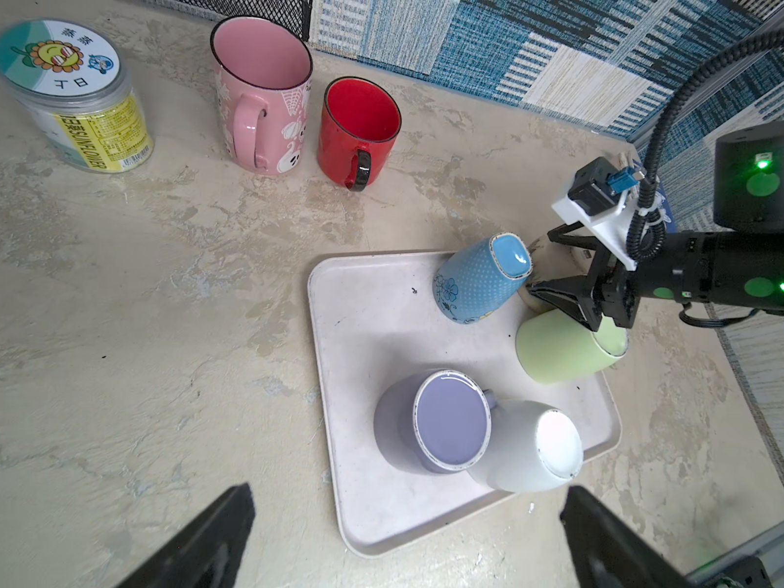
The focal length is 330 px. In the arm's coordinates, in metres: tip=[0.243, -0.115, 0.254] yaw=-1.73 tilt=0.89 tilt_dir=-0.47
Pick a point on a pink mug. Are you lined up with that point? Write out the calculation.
Pink mug: at (261, 56)
Spot straight below the gripper: (310, 438)
Error right in the picture ≈ -0.090 m
Error up in the picture ≈ 0.340 m
Picture right, in the arm's axes = (cos(yaw), sin(yaw)) = (cos(-1.73), sin(-1.73)) = (-0.159, -0.987)
Picture up, in the arm's axes = (-sin(yaw), cos(yaw)) = (0.987, -0.159)
Move = error right × picture right + error up × picture up = -0.090 × (-0.159, -0.987) + 0.340 × (0.987, -0.159) = (0.350, 0.035) m
Goal = tip + move = (0.243, -0.115) + (0.350, 0.035) = (0.593, -0.080) m
Length of the move = √(0.350² + 0.035²) = 0.352 m
Lined up (within 0.02 m)? 0.352 ≥ 0.02, so no
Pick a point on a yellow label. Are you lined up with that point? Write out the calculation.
Yellow label: at (108, 135)
Spot straight below the gripper: (310, 438)
Error right in the picture ≈ -0.202 m
Error up in the picture ≈ 0.236 m
Picture right, in the arm's axes = (cos(yaw), sin(yaw)) = (cos(-1.73), sin(-1.73)) = (-0.159, -0.987)
Picture up, in the arm's axes = (-sin(yaw), cos(yaw)) = (0.987, -0.159)
Move = error right × picture right + error up × picture up = -0.202 × (-0.159, -0.987) + 0.236 × (0.987, -0.159) = (0.265, 0.162) m
Goal = tip + move = (0.243, -0.115) + (0.265, 0.162) = (0.508, 0.047) m
Length of the move = √(0.265² + 0.162²) = 0.311 m
Lined up (within 0.02 m)? 0.311 ≥ 0.02, so no
